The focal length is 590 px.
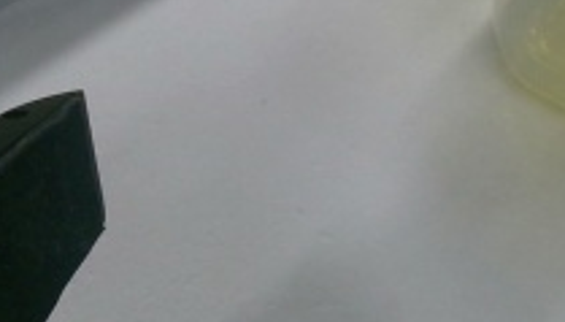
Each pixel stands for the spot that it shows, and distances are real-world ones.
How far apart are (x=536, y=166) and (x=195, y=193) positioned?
3.76 inches

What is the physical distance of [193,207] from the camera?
163mm

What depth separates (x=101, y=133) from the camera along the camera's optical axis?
177 millimetres

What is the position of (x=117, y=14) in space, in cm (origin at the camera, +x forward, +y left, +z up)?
(20.1, 5.6, 5.0)

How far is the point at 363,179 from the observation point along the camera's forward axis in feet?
0.533

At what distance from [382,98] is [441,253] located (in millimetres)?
51

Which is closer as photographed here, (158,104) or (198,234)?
(198,234)

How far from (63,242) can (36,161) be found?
0.043 feet

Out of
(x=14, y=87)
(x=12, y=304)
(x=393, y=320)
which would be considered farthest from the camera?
(x=14, y=87)

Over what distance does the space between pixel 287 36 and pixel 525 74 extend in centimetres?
7.6

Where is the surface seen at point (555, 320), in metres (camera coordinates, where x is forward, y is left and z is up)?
(0.139, -0.066, -0.039)

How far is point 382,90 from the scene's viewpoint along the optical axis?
0.581 ft

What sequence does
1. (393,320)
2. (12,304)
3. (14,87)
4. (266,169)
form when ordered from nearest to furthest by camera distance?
(12,304) → (393,320) → (266,169) → (14,87)

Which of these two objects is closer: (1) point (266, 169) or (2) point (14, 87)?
(1) point (266, 169)

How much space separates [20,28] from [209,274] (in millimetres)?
113

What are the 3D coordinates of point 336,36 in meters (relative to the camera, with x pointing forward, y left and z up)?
(0.190, -0.018, 0.041)

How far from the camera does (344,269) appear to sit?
0.150 m

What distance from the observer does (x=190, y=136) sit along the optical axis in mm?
174

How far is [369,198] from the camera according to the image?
0.524 feet

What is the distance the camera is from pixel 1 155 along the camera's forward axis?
0.250ft

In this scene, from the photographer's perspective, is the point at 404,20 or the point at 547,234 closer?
the point at 547,234

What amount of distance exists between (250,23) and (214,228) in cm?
7.4

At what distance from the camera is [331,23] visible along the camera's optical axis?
192 millimetres
